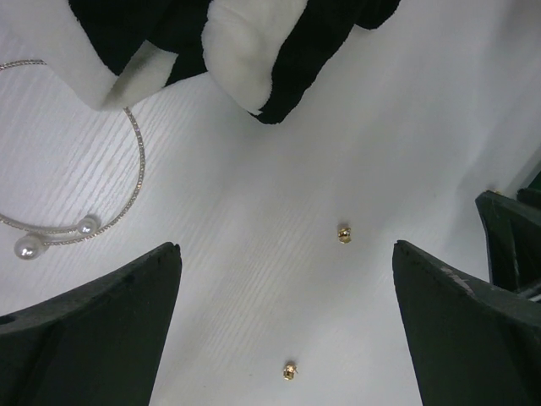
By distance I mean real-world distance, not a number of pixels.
If I drew a straight line from the spot at pixel (425,77) to the spot at pixel (235,388), how long would it be? Tell me briefly.
Answer:
Straight line: 285 millimeters.
Need depth of the spot at pixel (425,77) from the camera. Tell me briefly.
Answer:
Estimated at 269 millimeters.
Estimate how far the spot at pixel (44,90) lies from the spot at pixel (79,346) in the physical scene. Tell me briefly.
Answer:
Just about 200 millimeters.
Which is the more faraway one, the spot at pixel (240,271) or the spot at pixel (44,90)? Tell me briefly.
Answer:
The more distant is the spot at pixel (240,271).
Is the spot at pixel (235,388) more than 190 millimeters from where the picture was taken?
Answer:
Yes.
What's the depth of the spot at pixel (488,219) in this frame? Tell me briefly.
Answer:
Approximately 247 millimeters.
Say the depth of the spot at pixel (474,25). Tell me briefly.
Answer:
The depth is 268 millimeters.
Please tell me the depth of the spot at pixel (79,346) as seen from the camera. Tell me briefly.
Answer:
Estimated at 79 millimeters.
